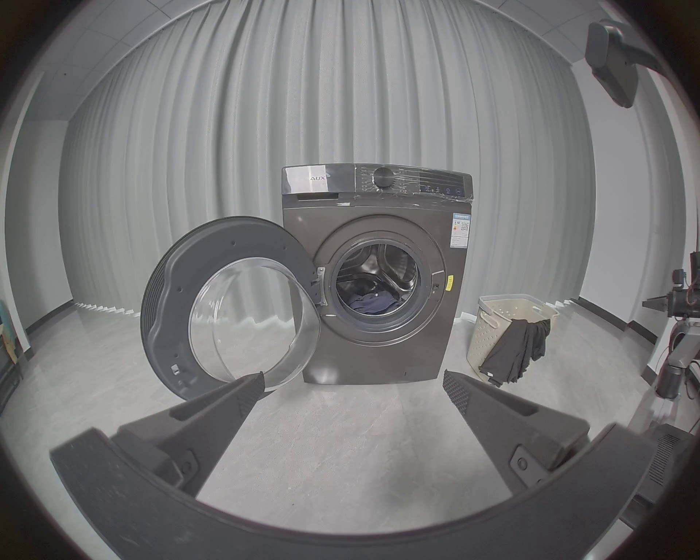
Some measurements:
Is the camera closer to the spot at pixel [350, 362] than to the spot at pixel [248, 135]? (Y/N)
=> Y.
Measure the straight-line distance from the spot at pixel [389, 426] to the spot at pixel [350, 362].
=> That's roughly 28.5 cm.
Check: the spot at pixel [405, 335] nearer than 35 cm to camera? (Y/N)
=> N.
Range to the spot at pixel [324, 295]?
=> Looks like 62.1 cm.
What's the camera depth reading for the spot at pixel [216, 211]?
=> Maybe 96.0 cm.
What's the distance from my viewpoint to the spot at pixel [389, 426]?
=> About 57.3 cm.
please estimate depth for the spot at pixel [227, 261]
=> Close to 32.2 cm.
